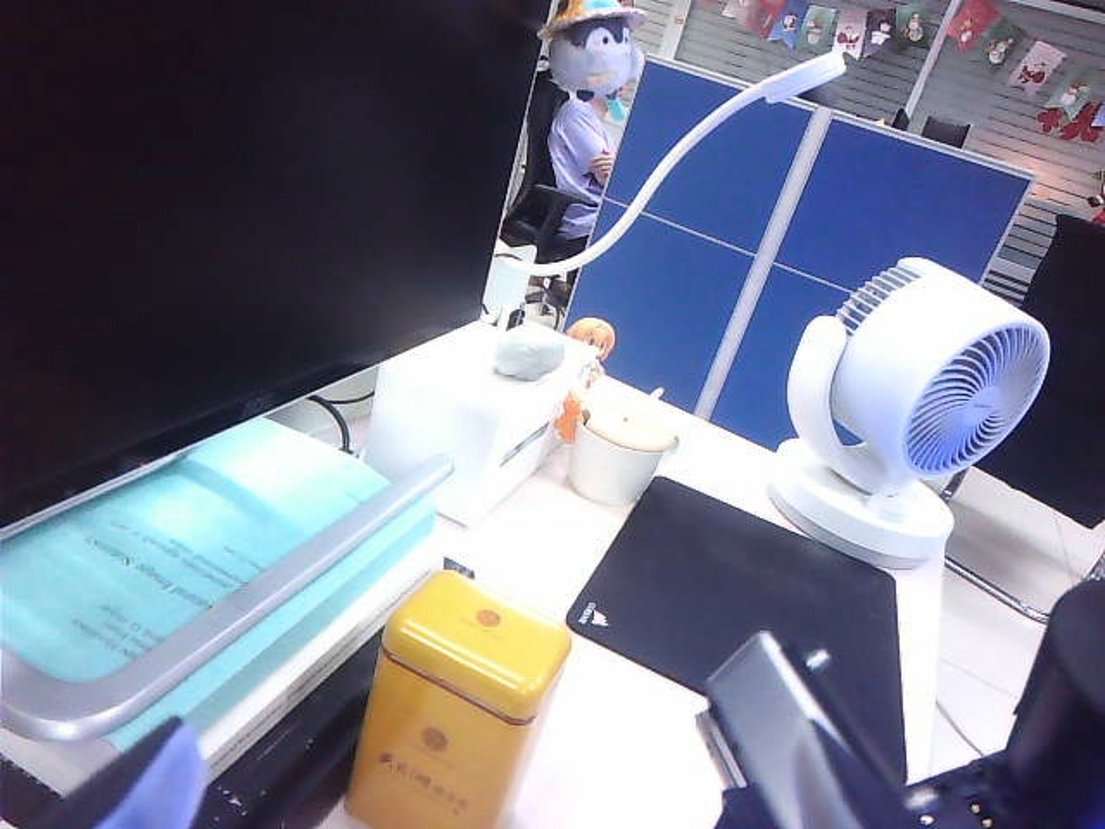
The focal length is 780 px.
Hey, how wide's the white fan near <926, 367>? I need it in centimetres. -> 21.8 centimetres
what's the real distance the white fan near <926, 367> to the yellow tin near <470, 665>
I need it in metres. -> 0.565 metres
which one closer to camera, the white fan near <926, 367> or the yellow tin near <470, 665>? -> The yellow tin
